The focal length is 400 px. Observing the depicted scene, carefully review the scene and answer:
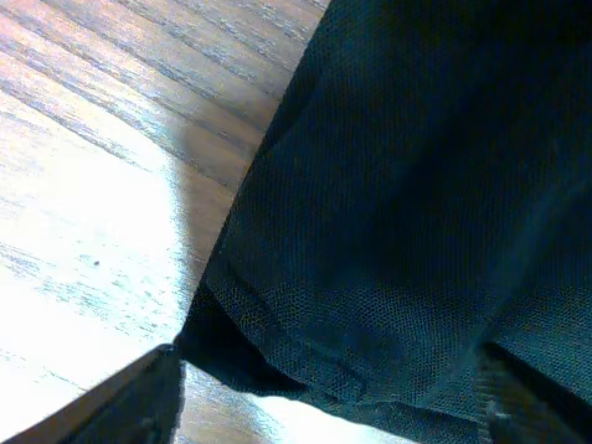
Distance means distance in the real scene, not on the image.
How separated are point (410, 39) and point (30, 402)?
146 mm

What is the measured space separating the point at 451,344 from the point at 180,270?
68 millimetres

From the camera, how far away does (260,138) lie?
0.091 metres

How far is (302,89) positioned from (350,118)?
1.2 centimetres

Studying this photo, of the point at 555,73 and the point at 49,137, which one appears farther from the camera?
the point at 49,137

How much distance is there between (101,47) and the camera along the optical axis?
0.088 metres

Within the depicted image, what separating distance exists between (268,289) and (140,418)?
0.114 feet

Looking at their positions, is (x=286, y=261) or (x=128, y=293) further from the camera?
(x=128, y=293)

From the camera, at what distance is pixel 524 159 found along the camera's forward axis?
0.261ft

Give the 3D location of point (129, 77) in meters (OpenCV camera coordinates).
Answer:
(-0.036, -0.031, 0.089)

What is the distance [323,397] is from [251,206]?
5.1 centimetres

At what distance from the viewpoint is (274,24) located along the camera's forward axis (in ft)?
0.269

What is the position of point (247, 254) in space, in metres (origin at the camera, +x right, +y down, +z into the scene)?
(-0.010, 0.007, 0.090)

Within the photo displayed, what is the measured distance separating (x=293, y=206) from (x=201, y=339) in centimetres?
4.3

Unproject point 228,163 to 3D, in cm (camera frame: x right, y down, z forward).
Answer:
(-1.5, -1.3, 9.4)

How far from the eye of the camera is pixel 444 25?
7.6 cm

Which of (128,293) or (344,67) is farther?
(128,293)

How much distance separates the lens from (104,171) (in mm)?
97

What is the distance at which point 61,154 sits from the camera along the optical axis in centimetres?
9.7

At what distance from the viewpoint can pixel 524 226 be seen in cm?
8.4

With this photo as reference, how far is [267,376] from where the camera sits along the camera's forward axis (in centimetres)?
9.9
